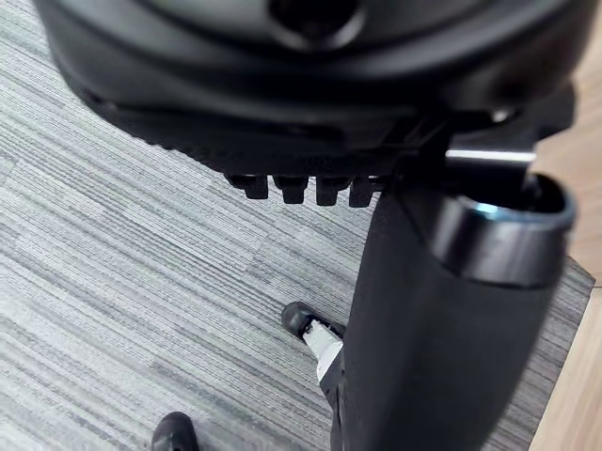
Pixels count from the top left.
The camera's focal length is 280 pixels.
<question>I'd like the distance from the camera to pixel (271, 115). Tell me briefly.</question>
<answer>Its depth is about 46 mm.</answer>
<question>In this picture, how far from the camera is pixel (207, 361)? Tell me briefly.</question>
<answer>The depth is 509 mm.</answer>
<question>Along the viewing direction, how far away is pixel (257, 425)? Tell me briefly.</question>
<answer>I'd say 497 mm.</answer>
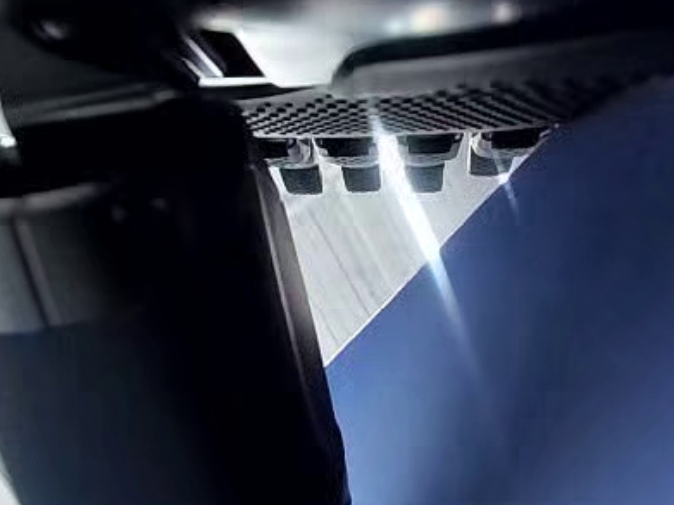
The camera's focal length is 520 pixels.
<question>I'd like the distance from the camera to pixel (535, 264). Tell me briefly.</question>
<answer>Its depth is about 140 mm.</answer>
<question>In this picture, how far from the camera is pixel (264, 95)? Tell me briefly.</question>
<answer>The depth is 66 mm.</answer>
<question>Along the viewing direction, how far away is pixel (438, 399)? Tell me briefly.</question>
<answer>I'd say 141 mm.</answer>
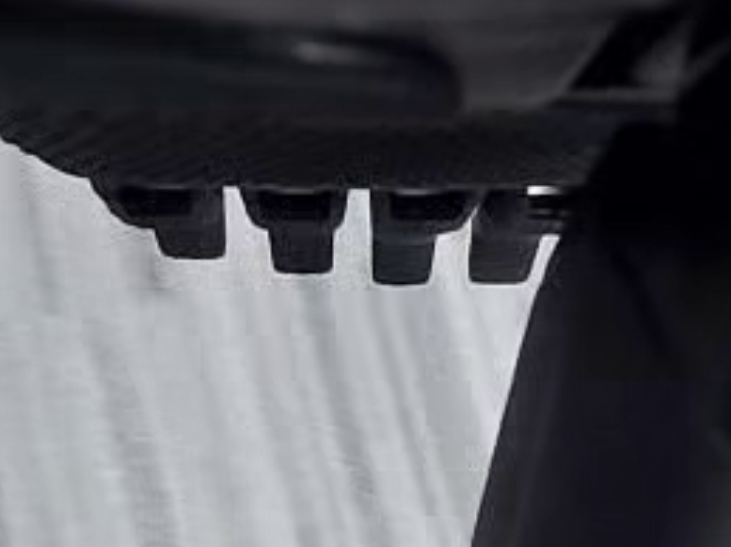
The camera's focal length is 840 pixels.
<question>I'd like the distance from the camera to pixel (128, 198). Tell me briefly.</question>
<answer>Its depth is about 112 mm.</answer>
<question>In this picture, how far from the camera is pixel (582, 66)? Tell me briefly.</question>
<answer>The depth is 52 mm.</answer>
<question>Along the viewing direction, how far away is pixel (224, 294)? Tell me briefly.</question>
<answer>I'd say 659 mm.</answer>
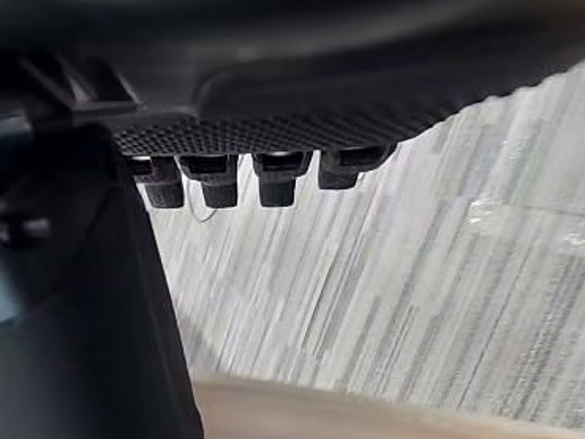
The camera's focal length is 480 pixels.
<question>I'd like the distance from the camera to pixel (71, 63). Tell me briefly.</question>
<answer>Its depth is about 51 mm.</answer>
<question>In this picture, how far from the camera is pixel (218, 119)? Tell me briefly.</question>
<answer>The depth is 64 mm.</answer>
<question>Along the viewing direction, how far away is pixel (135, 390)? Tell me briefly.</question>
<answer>I'd say 58 mm.</answer>
